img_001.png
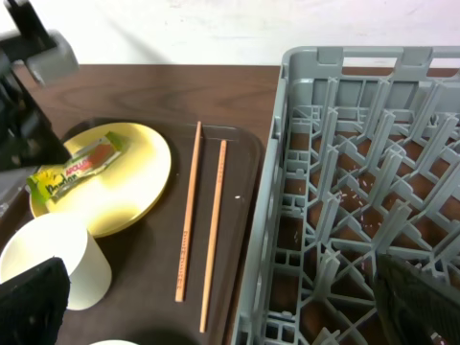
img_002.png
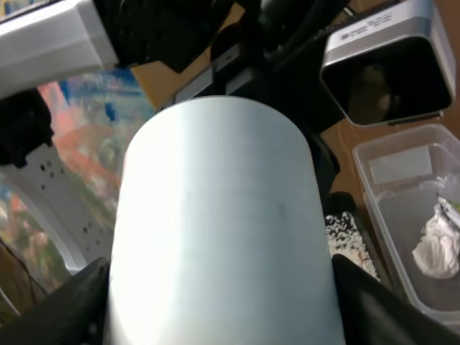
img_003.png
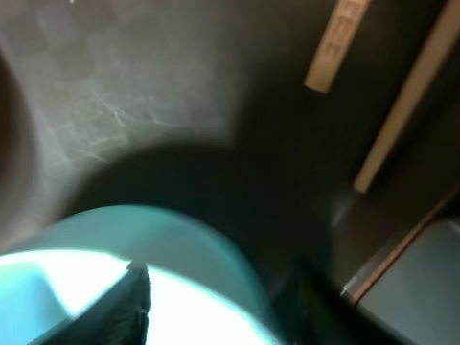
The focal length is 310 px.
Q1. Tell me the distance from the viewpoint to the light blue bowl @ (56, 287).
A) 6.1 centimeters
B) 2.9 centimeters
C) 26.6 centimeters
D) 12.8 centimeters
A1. D) 12.8 centimeters

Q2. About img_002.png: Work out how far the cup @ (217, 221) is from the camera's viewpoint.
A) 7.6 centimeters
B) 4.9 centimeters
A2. A) 7.6 centimeters

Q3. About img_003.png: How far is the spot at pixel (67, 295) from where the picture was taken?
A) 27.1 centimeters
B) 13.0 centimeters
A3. B) 13.0 centimeters

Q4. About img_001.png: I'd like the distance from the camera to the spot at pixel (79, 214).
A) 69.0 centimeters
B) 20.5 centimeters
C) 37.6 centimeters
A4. C) 37.6 centimeters

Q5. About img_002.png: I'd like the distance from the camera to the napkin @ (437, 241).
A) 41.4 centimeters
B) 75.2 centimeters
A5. A) 41.4 centimeters

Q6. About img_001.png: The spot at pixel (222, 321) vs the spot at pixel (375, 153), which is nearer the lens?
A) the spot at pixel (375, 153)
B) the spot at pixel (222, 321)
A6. B) the spot at pixel (222, 321)

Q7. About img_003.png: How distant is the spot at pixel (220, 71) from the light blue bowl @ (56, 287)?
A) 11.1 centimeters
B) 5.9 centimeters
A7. A) 11.1 centimeters

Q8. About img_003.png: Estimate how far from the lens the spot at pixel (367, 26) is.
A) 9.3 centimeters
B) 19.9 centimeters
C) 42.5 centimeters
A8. A) 9.3 centimeters

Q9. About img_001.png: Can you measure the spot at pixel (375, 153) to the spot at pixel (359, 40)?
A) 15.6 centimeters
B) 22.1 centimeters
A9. B) 22.1 centimeters

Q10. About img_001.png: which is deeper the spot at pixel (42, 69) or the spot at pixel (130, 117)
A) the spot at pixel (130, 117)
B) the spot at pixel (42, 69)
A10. A) the spot at pixel (130, 117)

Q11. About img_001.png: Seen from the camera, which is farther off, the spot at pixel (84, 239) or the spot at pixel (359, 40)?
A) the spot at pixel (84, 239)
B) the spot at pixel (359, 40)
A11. B) the spot at pixel (359, 40)

